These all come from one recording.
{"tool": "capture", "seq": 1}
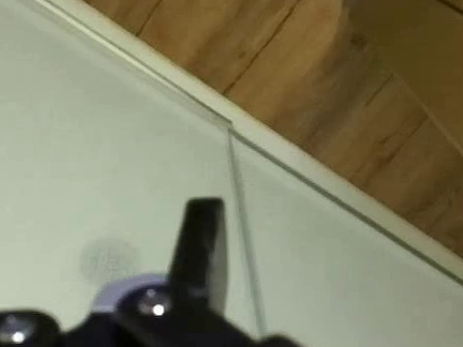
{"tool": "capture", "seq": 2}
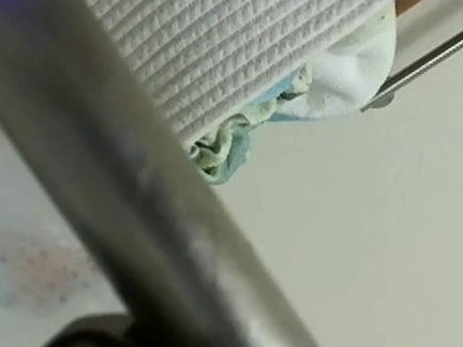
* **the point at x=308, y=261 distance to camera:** 109 centimetres
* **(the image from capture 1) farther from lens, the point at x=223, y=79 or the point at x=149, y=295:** the point at x=223, y=79
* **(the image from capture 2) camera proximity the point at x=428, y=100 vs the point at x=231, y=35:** the point at x=231, y=35
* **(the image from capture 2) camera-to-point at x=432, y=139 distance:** 103 centimetres
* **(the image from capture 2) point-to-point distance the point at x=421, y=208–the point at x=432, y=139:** 10 centimetres
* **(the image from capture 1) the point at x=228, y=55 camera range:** 137 centimetres
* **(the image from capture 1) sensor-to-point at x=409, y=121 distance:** 144 centimetres
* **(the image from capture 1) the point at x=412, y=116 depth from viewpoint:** 144 centimetres
